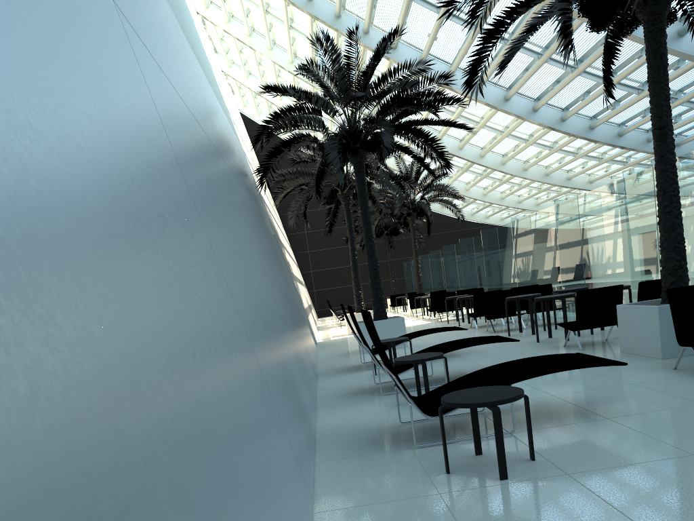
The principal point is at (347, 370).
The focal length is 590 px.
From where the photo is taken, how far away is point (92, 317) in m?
1.38

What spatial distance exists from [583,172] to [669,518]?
77.2 feet

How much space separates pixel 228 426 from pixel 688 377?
535 centimetres

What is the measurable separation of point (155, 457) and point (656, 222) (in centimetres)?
1036

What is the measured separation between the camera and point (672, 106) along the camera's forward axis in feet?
52.1

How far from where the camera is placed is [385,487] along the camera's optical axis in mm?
3970

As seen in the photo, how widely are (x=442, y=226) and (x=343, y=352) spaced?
2606 centimetres

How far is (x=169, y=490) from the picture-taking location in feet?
4.75

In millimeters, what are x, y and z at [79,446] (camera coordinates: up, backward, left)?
(-141, -1091, 494)

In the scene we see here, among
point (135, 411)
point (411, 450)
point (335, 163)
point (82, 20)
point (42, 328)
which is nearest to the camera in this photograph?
point (42, 328)

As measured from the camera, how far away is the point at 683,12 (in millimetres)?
8604

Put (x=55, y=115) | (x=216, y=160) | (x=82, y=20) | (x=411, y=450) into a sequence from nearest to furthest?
(x=55, y=115) < (x=82, y=20) < (x=411, y=450) < (x=216, y=160)

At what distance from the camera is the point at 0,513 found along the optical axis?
0.81 meters

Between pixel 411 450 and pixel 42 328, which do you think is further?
pixel 411 450

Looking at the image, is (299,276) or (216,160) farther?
(299,276)

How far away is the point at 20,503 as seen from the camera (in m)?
0.86

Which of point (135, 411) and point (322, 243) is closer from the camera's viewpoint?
point (135, 411)

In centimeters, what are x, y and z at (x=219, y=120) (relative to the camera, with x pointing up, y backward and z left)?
(422, -997, 216)

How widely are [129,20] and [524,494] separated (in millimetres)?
3919

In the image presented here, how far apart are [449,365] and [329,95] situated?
20.6ft

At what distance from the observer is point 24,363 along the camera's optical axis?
3.31 ft

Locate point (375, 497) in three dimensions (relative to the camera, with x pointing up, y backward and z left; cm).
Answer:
(-82, -381, -18)

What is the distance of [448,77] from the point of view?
11.4m
